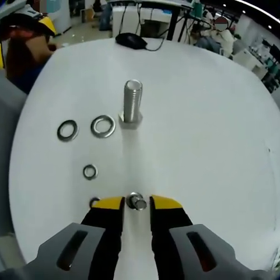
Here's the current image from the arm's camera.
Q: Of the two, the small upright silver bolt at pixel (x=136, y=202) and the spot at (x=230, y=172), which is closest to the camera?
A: That's the small upright silver bolt at pixel (x=136, y=202).
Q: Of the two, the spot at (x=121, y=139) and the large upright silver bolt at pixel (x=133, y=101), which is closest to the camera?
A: That's the large upright silver bolt at pixel (x=133, y=101).
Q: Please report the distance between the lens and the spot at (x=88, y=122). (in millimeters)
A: Maybe 170 mm.
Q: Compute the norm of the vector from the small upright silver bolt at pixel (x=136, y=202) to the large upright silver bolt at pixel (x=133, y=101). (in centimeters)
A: Around 10.8 cm.
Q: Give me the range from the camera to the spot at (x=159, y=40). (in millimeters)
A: Roughly 344 mm.
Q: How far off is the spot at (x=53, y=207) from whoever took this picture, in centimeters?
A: The spot at (x=53, y=207) sits about 11.3 cm away.
